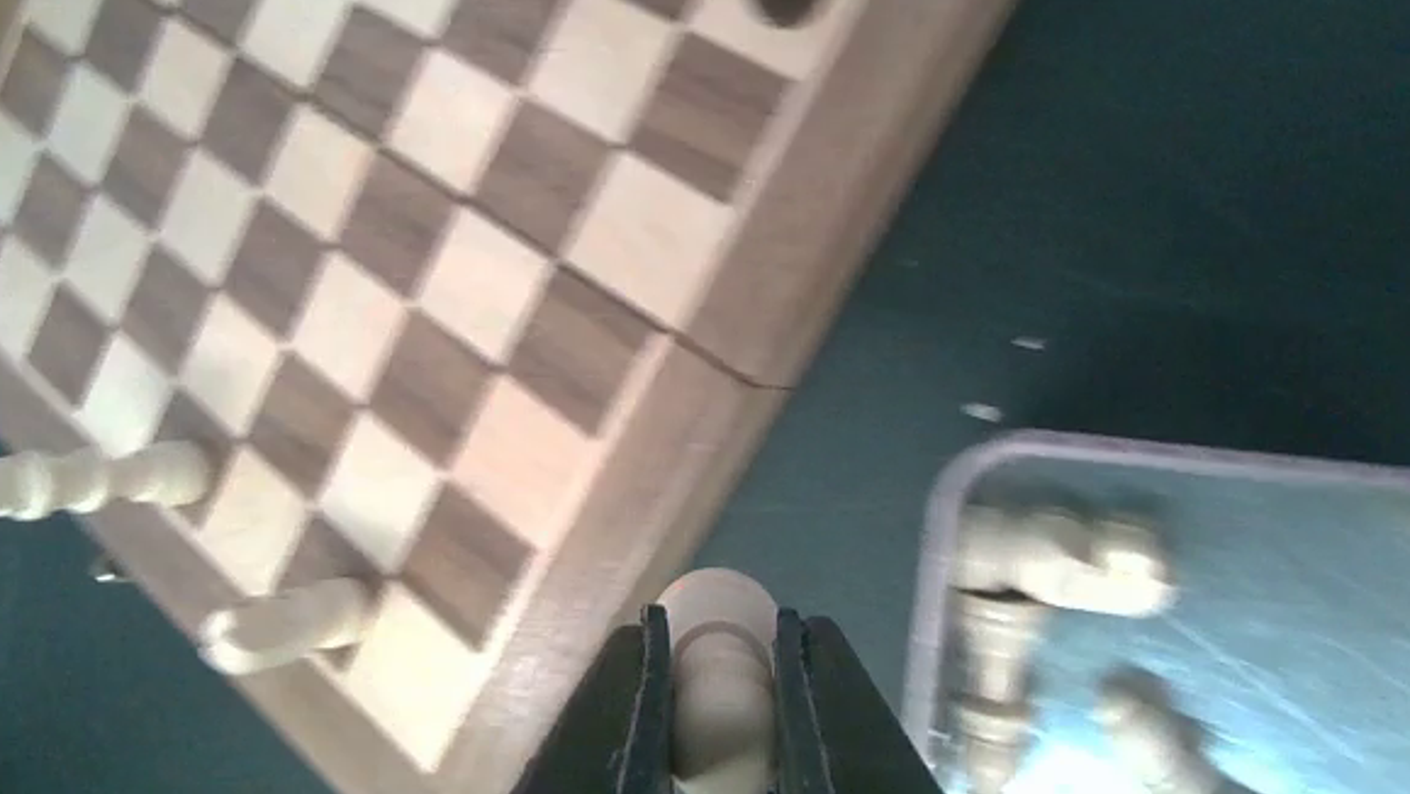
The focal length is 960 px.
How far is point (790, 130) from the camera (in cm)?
19.8
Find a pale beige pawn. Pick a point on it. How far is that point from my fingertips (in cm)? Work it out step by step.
Where the fingertips would meet: pixel (721, 671), depth: about 9.6 cm
Pale beige pawn: pixel (261, 634), depth: about 20.7 cm
Forward = object depth - fingertip depth = 20.7 - 9.6 = 11.1 cm
Right of the fingertips: about -9.7 cm
Down from the fingertips: about 3.1 cm
Straight-line distance = sqrt(forward^2 + right^2 + down^2) = sqrt(11.1^2 + (-9.7)^2 + 3.1^2) = 15.1 cm
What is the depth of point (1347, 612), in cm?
17.3
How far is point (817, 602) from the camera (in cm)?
21.5
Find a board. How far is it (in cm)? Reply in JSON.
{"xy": [371, 188], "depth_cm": 24.0}
